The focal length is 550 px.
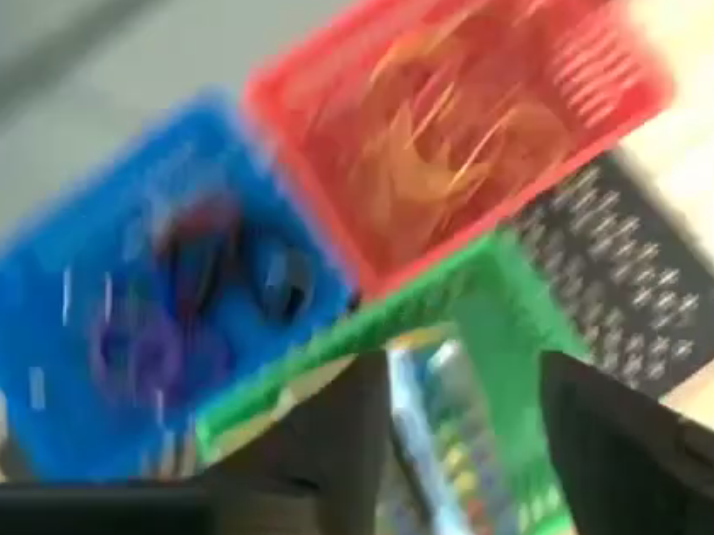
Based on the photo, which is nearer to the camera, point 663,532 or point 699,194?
point 663,532

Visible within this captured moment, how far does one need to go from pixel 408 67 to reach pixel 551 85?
71 mm

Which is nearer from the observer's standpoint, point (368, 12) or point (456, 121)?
point (368, 12)

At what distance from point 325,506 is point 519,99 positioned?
0.250 metres

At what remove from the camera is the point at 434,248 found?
0.220m

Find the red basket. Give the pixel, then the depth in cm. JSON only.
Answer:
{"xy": [456, 116], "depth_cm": 27.2}

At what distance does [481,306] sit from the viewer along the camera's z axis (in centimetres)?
26.6

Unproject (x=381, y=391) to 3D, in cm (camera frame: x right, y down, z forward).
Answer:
(0.5, 2.3, 10.2)

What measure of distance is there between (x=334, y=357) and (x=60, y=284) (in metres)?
0.160

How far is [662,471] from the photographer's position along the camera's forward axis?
2.39 inches

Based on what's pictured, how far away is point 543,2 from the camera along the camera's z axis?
256mm

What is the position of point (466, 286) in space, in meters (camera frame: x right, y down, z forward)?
(0.054, 0.009, 0.263)

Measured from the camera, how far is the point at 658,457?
6.2 centimetres

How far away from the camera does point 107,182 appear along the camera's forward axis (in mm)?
263

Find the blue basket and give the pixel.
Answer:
(143, 315)

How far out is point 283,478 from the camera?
61 mm

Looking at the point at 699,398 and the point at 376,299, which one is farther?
the point at 699,398

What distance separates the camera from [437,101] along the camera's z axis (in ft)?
0.889

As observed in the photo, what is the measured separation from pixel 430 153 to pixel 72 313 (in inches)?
8.06
